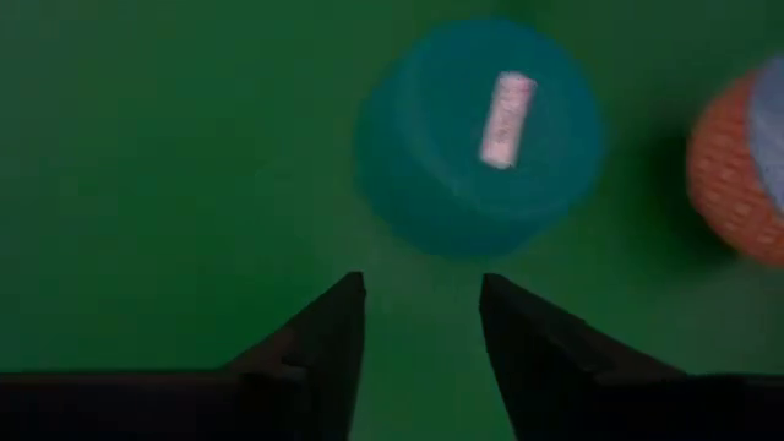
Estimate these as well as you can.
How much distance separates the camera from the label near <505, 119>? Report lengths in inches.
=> roughly 6.8 in
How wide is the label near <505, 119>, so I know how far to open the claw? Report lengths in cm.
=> roughly 1.7 cm
